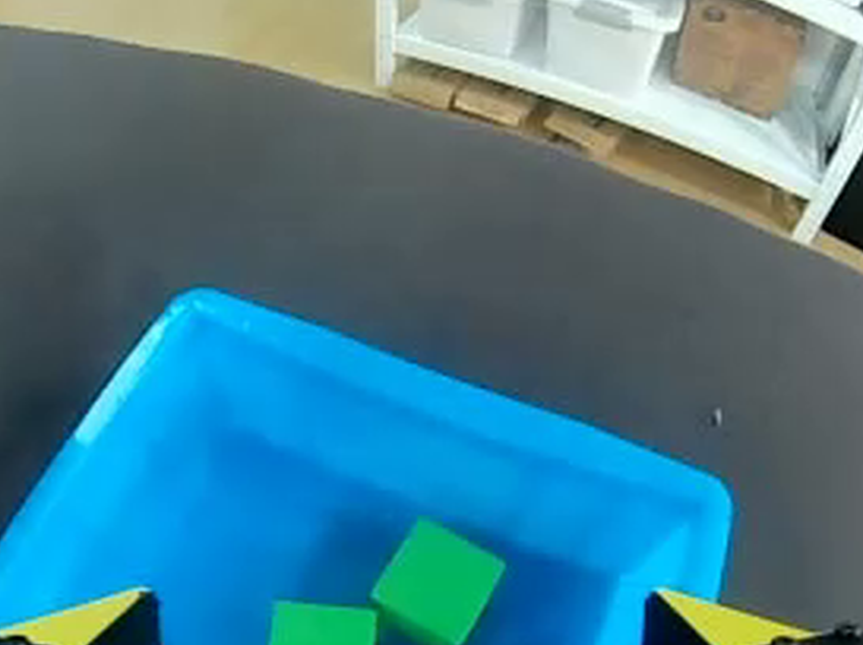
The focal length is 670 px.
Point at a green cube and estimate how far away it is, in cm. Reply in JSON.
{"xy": [437, 586], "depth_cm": 18.3}
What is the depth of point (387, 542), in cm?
22.2
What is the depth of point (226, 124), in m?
0.353
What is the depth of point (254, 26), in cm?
177.3
